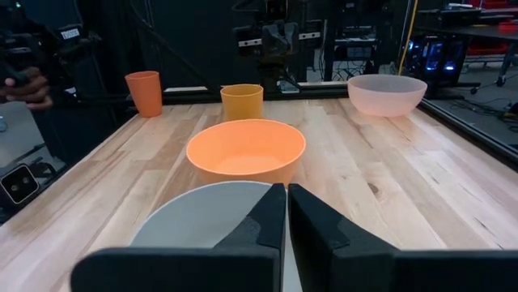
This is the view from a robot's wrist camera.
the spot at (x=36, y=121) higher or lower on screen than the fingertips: higher
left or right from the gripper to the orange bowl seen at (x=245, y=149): left
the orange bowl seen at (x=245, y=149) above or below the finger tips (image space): above
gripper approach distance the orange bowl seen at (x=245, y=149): 32.7 cm
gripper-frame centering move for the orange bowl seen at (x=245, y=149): left 3.8 cm; down 10.5 cm
